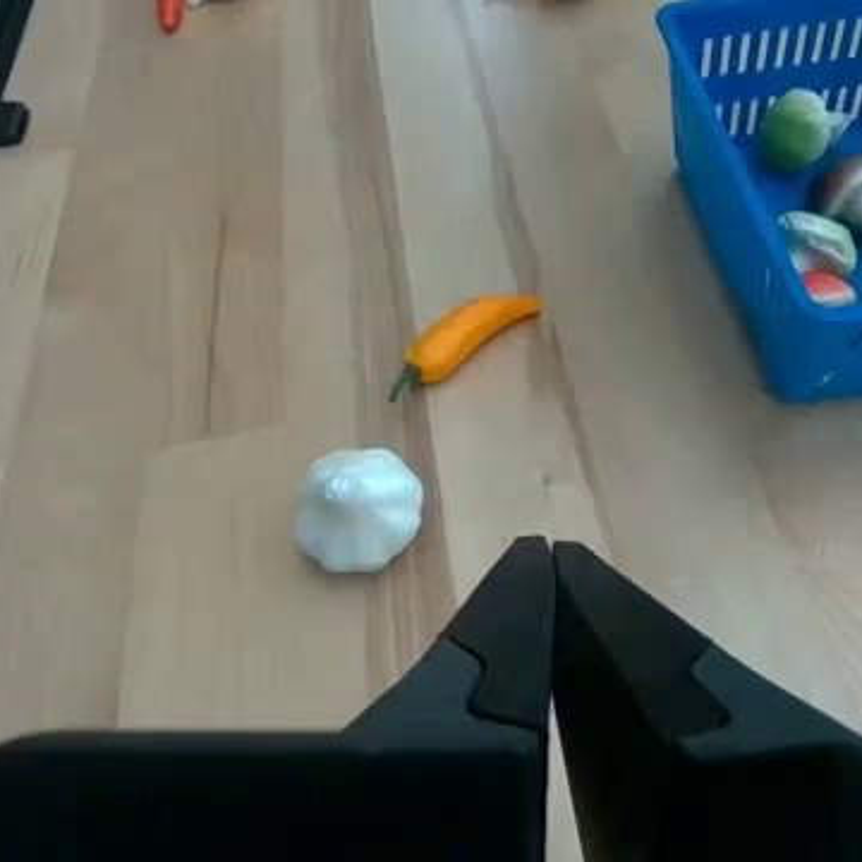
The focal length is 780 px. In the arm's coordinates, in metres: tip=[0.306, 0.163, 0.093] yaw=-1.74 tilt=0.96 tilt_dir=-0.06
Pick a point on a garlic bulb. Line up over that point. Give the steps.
Garlic bulb: pixel (360, 508)
Where the gripper would land: (587, 741)
Gap right in the image ≈ -0.054 m
Gap up in the image ≈ 0.055 m
Image right, in the arm's axes = (cos(yaw), sin(yaw)) = (cos(-1.74), sin(-1.74)) = (-0.168, -0.986)
Image up, in the arm's axes = (-sin(yaw), cos(yaw)) = (0.986, -0.168)
Move = gap right × image right + gap up × image up = -0.054 × (-0.168, -0.986) + 0.055 × (0.986, -0.168) = (0.063, 0.044) m
New position = tip + move = (0.306, 0.163) + (0.063, 0.044) = (0.369, 0.207) m
Length of the move = √(0.063² + 0.044²) = 0.077 m
Lined up to begin with (within 0.02 m)? 0.077 ≥ 0.02, so no
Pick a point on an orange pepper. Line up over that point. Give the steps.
Orange pepper: pixel (460, 336)
Where the gripper would land: (587, 741)
Gap right in the image ≈ -0.031 m
Gap up in the image ≈ 0.124 m
Image right, in the arm's axes = (cos(yaw), sin(yaw)) = (cos(-1.74), sin(-1.74)) = (-0.168, -0.986)
Image up, in the arm's axes = (-sin(yaw), cos(yaw)) = (0.986, -0.168)
Move = gap right × image right + gap up × image up = -0.031 × (-0.168, -0.986) + 0.124 × (0.986, -0.168) = (0.127, 0.010) m
New position = tip + move = (0.306, 0.163) + (0.127, 0.010) = (0.433, 0.173) m
Length of the move = √(0.127² + 0.010²) = 0.127 m
Lined up to begin with (within 0.02 m)? 0.127 ≥ 0.02, so no
